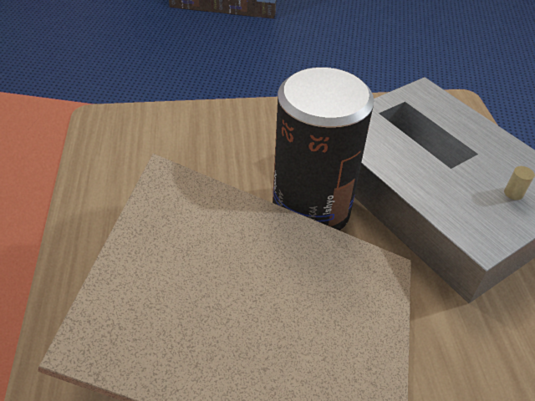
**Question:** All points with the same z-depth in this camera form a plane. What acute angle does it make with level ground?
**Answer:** 43°

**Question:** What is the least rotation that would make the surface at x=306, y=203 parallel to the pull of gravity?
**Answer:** 0°

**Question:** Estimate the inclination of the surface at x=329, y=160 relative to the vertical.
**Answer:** 0°

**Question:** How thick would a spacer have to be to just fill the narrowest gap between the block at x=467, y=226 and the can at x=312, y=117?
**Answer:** 1 cm

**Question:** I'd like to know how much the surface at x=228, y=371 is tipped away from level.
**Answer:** 19°

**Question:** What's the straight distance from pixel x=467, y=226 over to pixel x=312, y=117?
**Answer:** 15 cm

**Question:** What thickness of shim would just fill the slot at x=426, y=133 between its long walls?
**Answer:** 3 cm

